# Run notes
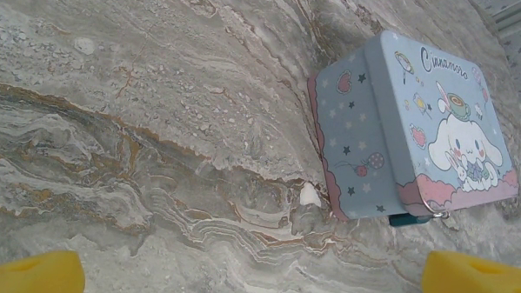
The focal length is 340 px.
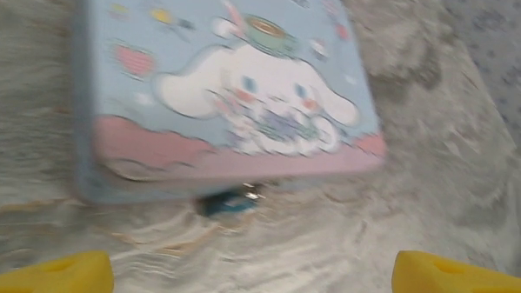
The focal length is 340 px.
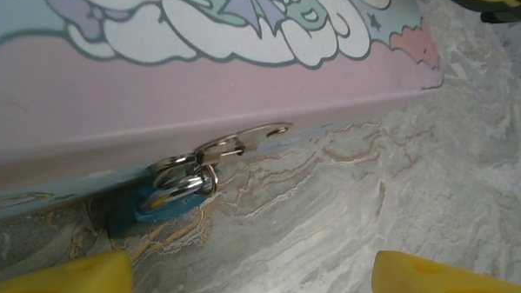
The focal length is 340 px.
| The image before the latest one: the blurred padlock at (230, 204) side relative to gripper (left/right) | left |
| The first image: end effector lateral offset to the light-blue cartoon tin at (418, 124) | right by 0.111 meters |
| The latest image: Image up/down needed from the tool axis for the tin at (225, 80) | up |
